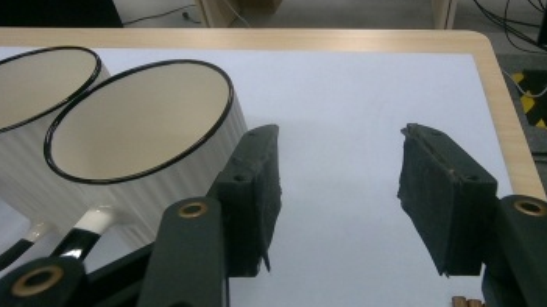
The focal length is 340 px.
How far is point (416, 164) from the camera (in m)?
0.090
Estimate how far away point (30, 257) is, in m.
0.214
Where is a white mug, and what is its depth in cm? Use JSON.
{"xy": [38, 80], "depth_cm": 21.9}
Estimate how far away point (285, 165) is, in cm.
25.4
